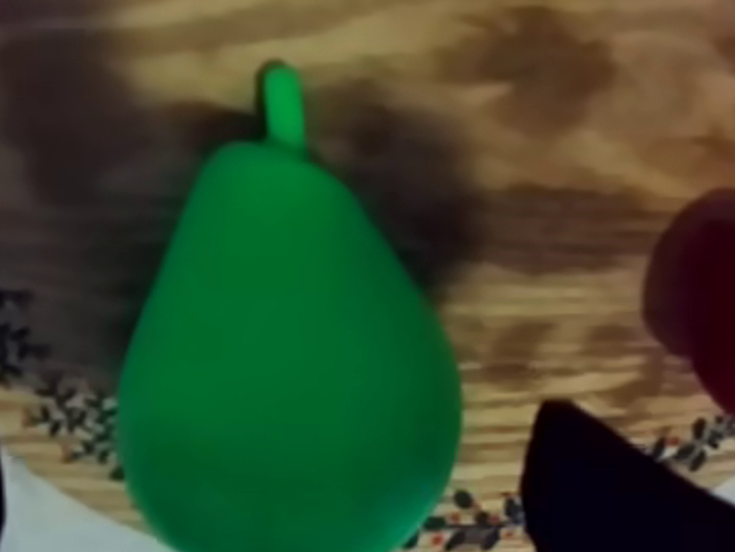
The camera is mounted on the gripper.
I need to know which of the surface at x=670, y=339 and the surface at x=436, y=53 is farther from the camera. Answer in JSON. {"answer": "surface at x=670, y=339"}
I need to know which of the surface at x=505, y=463 and the surface at x=493, y=29 is farther from the camera. Answer in JSON. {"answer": "surface at x=505, y=463"}
I need to know which of the surface at x=332, y=133 and the surface at x=483, y=298 is farther from the camera. Answer in JSON. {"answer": "surface at x=483, y=298"}
From the camera, how far is the surface at x=424, y=7? Measure in millimeters. Answer in JSON. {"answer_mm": 151}
If you stretched a string from the surface at x=424, y=7 straight to the surface at x=332, y=133, how long would it be? Measure in millimeters. Answer in JSON. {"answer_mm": 33}
I need the actual distance from the surface at x=505, y=463 to the surface at x=436, y=53, not the on-screen one. Measure in millimeters. Answer in JSON. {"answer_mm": 112}
